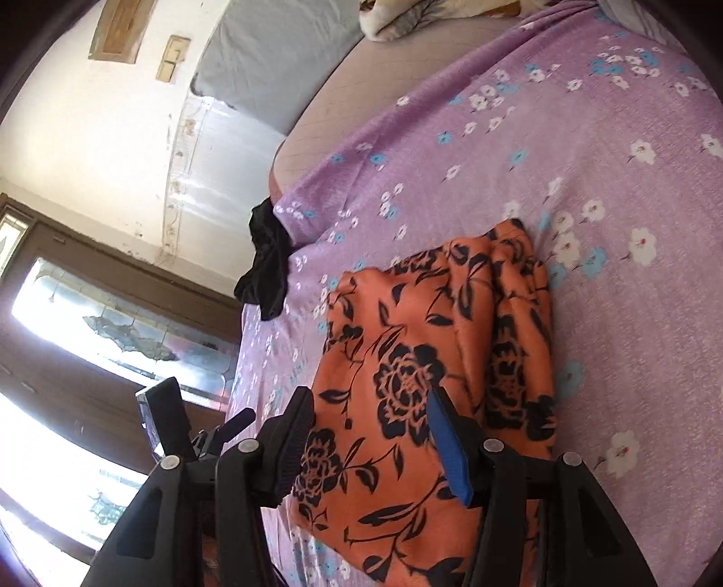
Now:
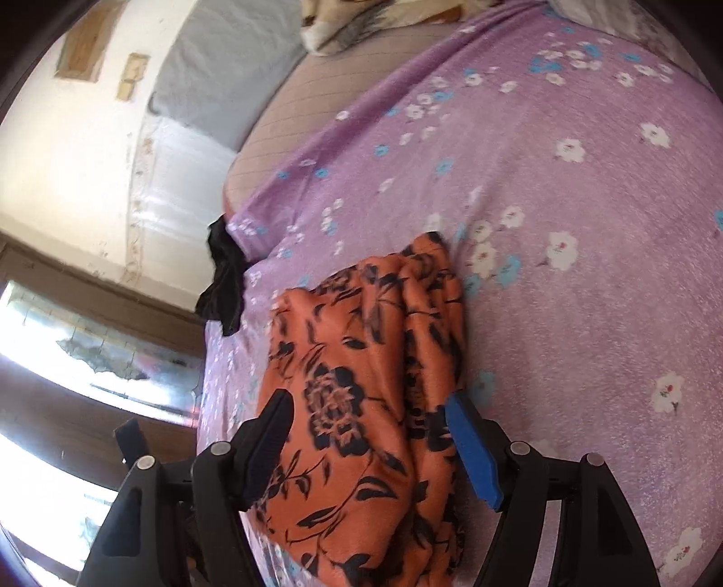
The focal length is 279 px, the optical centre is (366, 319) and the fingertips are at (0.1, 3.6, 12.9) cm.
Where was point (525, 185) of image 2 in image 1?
[604, 181]
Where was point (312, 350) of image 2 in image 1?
[388, 332]
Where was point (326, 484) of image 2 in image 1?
[399, 477]
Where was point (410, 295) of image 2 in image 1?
[507, 278]
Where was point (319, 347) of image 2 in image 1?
[396, 329]
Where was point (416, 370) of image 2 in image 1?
[513, 357]
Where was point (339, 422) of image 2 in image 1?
[415, 408]
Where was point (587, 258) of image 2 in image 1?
[665, 255]
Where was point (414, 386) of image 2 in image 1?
[510, 375]
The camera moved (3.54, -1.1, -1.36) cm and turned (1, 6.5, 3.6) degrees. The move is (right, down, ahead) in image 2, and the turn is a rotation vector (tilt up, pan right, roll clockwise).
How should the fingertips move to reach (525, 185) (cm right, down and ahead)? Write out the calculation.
In image 1: (604, 181)
Lens distortion: too large to triangulate
Depth: about 15.9 cm
Right of the camera: about 11.4 cm
Down from the camera: about -9.6 cm
From the fingertips = (right, down, depth) - fingertips = (11.4, -9.6, 15.9) - (0.1, 3.6, 12.9) = (11.3, -13.2, 3.0) cm
Between the fingers? no
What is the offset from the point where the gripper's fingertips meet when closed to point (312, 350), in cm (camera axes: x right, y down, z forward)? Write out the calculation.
In image 1: (388, 332)
Lens distortion: small
Corrected for the turn = (388, 332) rotated by (-1, -6.5, -3.6) degrees = (357, 336)
Shift in x = 357 - 312 = 45 px
Pixels from centre = 357 - 366 = -9 px
Depth = (focal length * move right - pixels from centre * move ahead) / shift = (279 * 3.54 - (-9) * (-1.36)) / 45 = (987.66 - 12.24) / 45 = 975.42 / 45 = 21.7 cm
Right of the camera = (x - centre x) * depth / focal length = (312 - 366) * 21.7 / 279 = -4.2 cm
Down from the camera = (y - centre y) * depth / focal length = (350 - 319) * 21.7 / 279 = 2.4 cm
From the fingertips = (right, down, depth) - fingertips = (-4.2, 2.4, 21.7) - (0.1, 3.6, 12.9) = (-4.3, -1.2, 8.8) cm
Between the fingers? no
